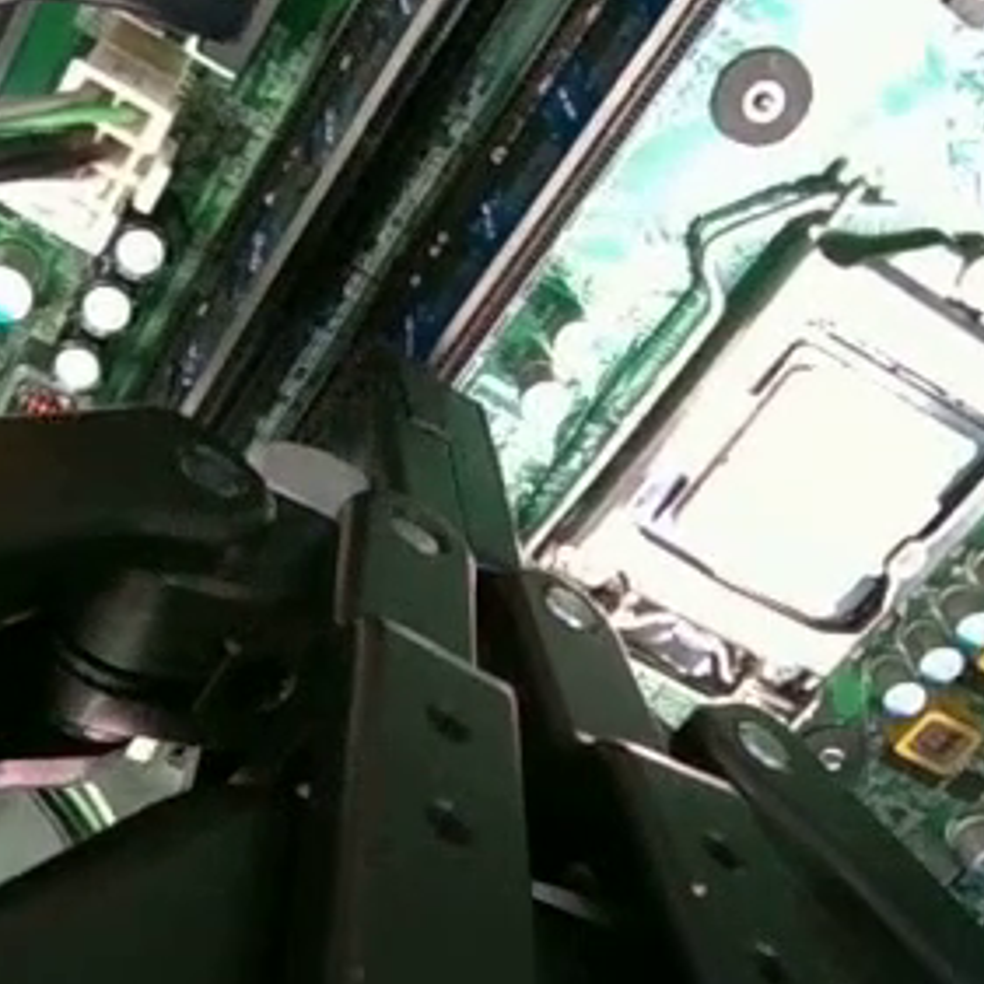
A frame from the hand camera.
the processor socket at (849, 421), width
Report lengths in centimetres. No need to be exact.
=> Roughly 5 centimetres.
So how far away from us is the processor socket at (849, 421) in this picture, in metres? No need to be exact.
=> Roughly 0.18 metres.
